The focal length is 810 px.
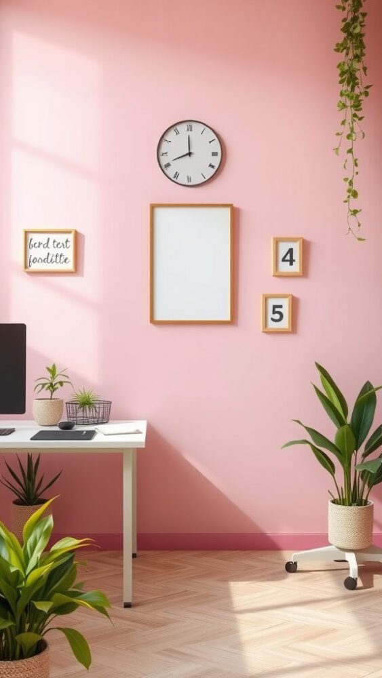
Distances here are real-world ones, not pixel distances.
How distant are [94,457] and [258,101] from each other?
6.61 ft

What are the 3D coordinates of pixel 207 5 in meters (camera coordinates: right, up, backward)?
(0.08, 1.71, -4.18)

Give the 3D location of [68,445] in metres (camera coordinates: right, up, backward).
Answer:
(-0.49, -0.43, -3.26)

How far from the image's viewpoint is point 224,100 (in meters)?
4.18

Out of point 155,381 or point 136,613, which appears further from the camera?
point 155,381

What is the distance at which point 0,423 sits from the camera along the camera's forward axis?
3920 mm

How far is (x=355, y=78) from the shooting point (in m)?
3.93

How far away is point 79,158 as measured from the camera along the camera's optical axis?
416 cm

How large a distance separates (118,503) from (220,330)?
103 centimetres

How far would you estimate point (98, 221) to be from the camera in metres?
4.16

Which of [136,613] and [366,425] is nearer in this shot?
[136,613]

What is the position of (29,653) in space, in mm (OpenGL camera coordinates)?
(-446, -870, -2244)

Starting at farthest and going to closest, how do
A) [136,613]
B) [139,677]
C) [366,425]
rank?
[366,425]
[136,613]
[139,677]

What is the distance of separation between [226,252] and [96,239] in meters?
0.67

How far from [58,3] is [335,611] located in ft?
10.5

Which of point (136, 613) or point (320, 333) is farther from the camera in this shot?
point (320, 333)

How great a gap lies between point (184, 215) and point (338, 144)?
0.87 m

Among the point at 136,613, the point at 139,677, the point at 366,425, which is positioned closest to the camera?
the point at 139,677

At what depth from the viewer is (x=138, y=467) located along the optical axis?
417cm

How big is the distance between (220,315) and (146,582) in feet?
4.49

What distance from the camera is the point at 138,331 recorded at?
4.17 m

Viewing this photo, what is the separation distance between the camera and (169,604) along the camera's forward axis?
130 inches

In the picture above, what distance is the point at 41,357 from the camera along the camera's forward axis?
13.7 feet
